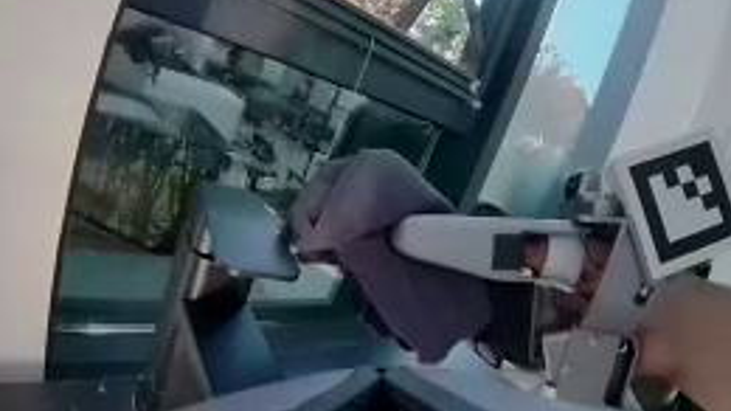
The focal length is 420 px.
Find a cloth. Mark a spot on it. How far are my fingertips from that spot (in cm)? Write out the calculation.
Where the fingertips would meet: pixel (406, 358), depth ≈ 11.0 cm
Cloth: pixel (341, 218), depth ≈ 24.6 cm
Forward = object depth - fingertip depth = 24.6 - 11.0 = 13.6 cm
Right of the fingertips ≈ -2.9 cm
Down from the fingertips ≈ -2.1 cm
Total distance = √(forward² + right² + down²) = √(13.6² + (-2.9)² + (-2.1)²) = 14.1 cm
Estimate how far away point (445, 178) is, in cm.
100.7
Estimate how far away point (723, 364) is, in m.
0.188
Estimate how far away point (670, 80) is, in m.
1.437
